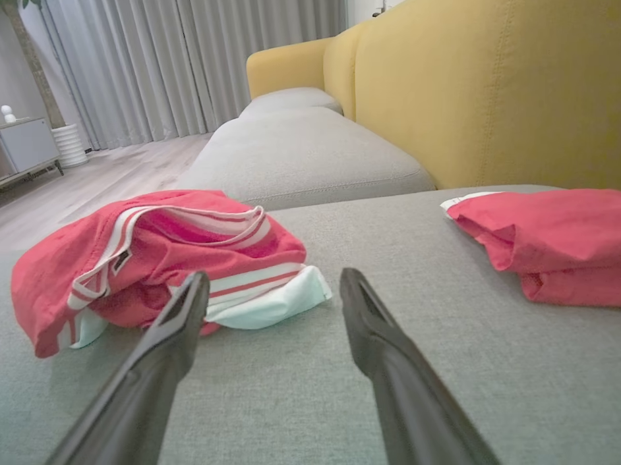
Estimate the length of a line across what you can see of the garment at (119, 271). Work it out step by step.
Physical span ≈ 20.8 cm
Endpoints: (12, 286), (304, 247)
Span in the image = √((304 - 12)² + (286 - 247)²) = 295 px
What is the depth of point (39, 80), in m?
2.715
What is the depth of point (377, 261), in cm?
29.2
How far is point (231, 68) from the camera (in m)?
3.230
